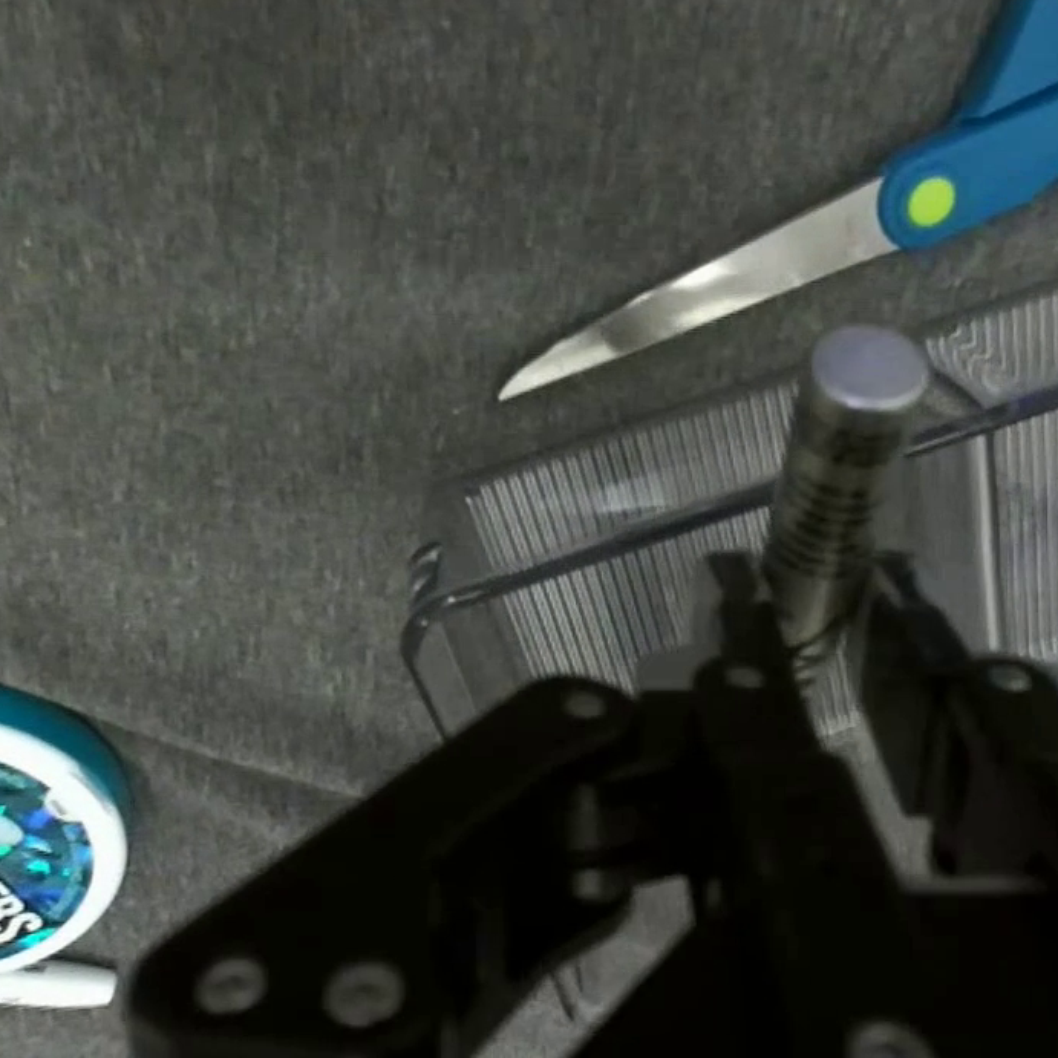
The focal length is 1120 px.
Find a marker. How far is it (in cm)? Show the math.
Pixel: (838, 483)
Edges: (779, 472), (877, 502)
Span in pixels = √((877 − 779)² + (502 − 472)²) = 102 px
Real span ≈ 1.4 cm
Distance = focal length × real span ÷ span in pixels = 1120 × 1.4 ÷ 102 = 15.4 cm
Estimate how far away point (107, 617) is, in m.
0.239
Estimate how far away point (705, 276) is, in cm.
22.6
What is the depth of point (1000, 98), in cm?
21.7
